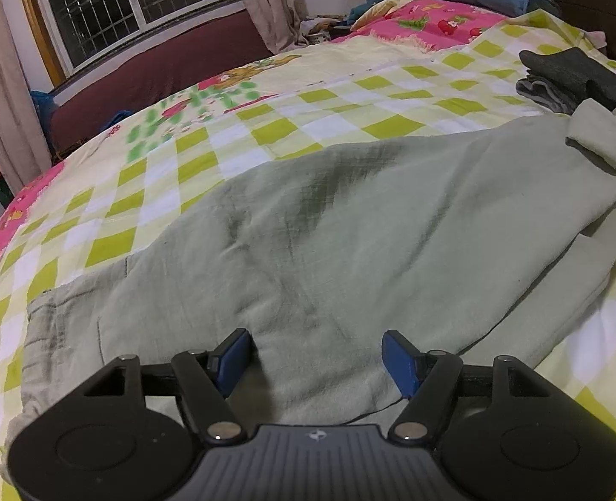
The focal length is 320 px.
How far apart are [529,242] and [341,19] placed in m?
2.07

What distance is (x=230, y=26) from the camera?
1632 mm

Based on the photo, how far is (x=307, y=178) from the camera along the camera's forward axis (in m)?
0.21

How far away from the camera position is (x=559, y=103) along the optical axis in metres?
0.31

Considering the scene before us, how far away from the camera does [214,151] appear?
1.336ft

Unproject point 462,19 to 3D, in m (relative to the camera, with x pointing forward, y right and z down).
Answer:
(0.600, 0.400, -0.614)

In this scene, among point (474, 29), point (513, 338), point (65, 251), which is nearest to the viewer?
point (513, 338)

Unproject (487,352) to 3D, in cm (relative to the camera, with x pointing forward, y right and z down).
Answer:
(12.8, 8.5, 4.8)

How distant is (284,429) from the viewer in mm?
60

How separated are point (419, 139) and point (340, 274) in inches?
6.38

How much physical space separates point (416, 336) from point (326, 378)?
48mm

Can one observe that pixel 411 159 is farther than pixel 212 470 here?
Yes

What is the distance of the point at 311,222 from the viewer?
0.19m

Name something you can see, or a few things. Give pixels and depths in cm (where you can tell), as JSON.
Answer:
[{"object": "bed", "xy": [272, 125], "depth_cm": 41.9}, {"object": "cuff", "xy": [600, 142]}]

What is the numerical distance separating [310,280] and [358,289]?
1.01 inches

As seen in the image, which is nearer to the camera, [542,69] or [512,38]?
[542,69]

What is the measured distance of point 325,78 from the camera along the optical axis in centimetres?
57.8

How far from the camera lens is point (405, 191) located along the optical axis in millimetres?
210
